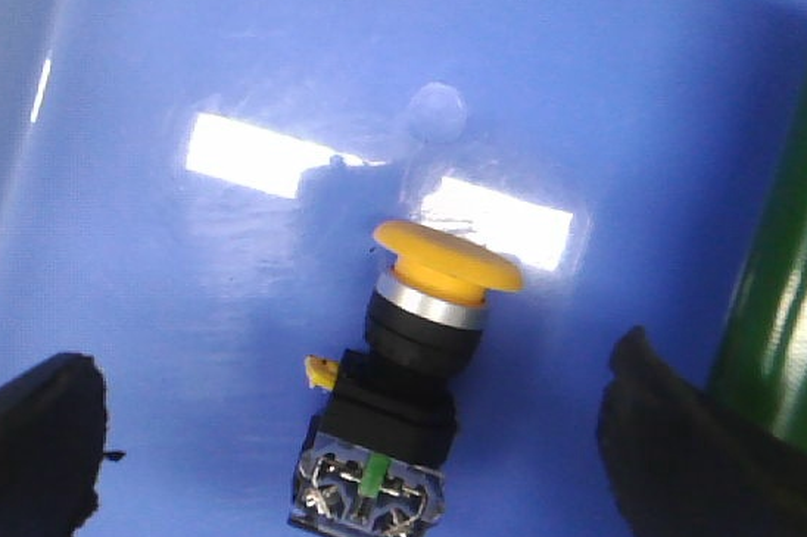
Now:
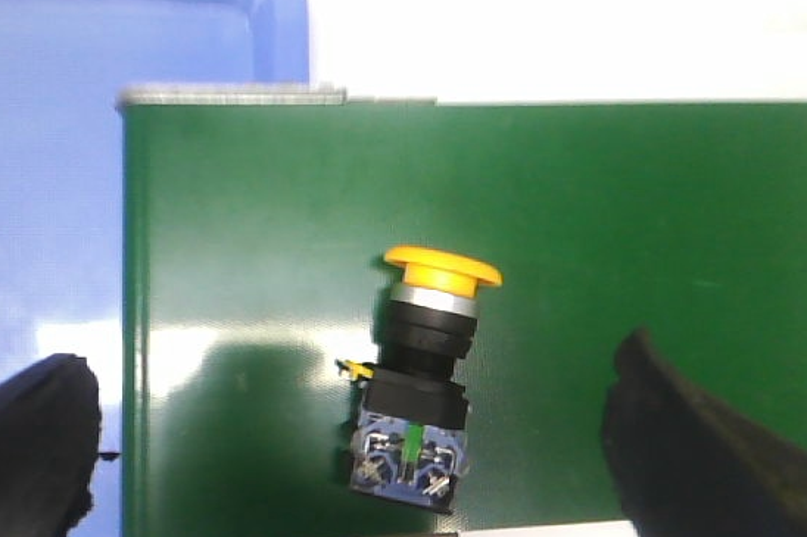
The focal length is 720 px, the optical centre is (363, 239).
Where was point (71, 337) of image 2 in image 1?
[520, 247]
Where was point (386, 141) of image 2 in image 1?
out of view
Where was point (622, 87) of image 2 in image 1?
out of view
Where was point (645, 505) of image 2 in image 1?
on the gripper
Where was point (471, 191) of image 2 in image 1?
out of view
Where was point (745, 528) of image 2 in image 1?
on the gripper
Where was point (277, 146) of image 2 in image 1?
out of view
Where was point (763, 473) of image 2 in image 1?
on the gripper
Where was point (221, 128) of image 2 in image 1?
out of view
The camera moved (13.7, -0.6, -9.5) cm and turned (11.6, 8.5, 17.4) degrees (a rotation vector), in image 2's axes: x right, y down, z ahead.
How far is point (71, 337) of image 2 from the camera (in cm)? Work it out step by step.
In image 1: (520, 247)
Lens distortion: small
Without the rotation = (520, 247) rotated by (-11.6, -8.5, -17.4) degrees = (431, 360)
Parallax in x = 431 - 71 = 360 px
Pixels from centre = 431 - 363 = 68 px
Depth = (focal length * move right - pixels from centre * move ahead) / parallax = (720 * 13.7 - 68 * (-9.5)) / 360 = (9864 - (-646)) / 360 = 10510 / 360 = 29.2 cm
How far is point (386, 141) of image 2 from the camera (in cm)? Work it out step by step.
In image 1: out of view, so can't triangulate
Depth: about 25.0 cm
